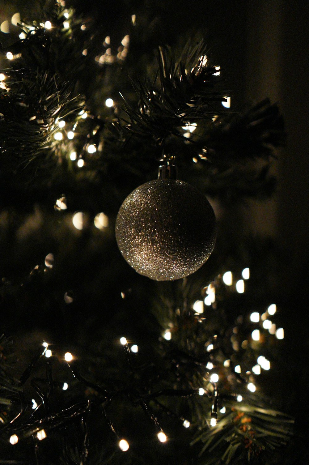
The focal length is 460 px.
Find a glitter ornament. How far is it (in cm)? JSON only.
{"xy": [166, 229], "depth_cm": 26.7}
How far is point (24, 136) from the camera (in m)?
0.266
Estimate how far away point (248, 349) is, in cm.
36.8
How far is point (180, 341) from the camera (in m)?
0.351
